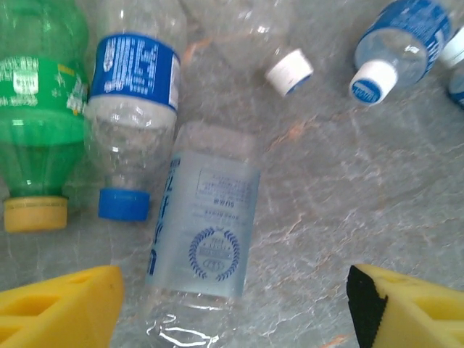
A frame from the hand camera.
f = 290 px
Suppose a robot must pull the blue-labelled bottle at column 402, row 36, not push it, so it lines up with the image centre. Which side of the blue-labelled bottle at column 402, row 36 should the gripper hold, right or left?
Left

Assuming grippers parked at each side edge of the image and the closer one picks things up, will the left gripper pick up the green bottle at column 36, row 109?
Yes

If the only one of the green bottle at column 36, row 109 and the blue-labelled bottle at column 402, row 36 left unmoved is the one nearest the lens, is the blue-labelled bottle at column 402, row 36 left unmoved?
No

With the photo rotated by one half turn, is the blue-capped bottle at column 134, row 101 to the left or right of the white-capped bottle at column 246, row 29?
Right

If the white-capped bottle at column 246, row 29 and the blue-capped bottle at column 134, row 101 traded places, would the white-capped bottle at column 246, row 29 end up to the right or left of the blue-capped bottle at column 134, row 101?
Left

